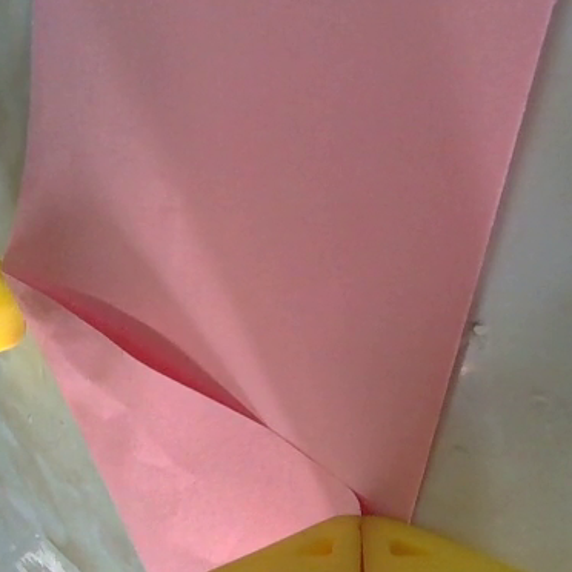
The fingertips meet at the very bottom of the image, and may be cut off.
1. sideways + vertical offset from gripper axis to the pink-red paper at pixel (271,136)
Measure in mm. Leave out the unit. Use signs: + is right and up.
-13, 59
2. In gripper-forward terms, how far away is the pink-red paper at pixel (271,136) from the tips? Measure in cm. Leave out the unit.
2.0
